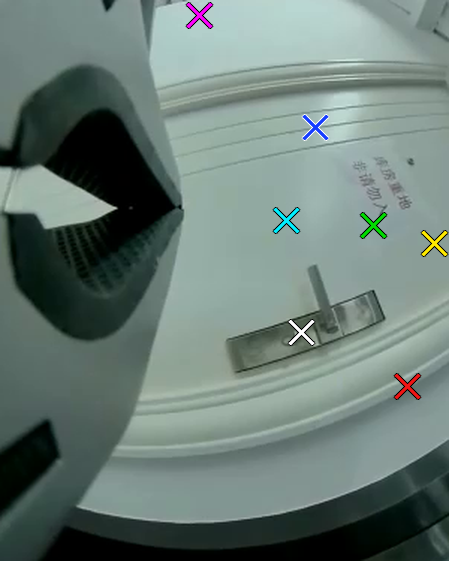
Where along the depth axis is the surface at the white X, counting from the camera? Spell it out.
Forty-five centimetres.
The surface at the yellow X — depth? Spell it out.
Forty-two centimetres.
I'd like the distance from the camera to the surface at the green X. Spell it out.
Forty-six centimetres.
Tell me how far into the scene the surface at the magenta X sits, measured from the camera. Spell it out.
Seventy-seven centimetres.
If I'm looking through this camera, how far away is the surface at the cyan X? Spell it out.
Fifty-one centimetres.
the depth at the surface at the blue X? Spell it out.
Fifty-five centimetres.
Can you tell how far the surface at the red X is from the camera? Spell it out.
Thirty-four centimetres.
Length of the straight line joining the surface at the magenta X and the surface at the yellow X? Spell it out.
One hundred sixty-five centimetres.
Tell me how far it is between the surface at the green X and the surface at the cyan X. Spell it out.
Twenty-two centimetres.
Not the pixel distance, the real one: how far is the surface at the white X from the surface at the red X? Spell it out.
Twenty-three centimetres.
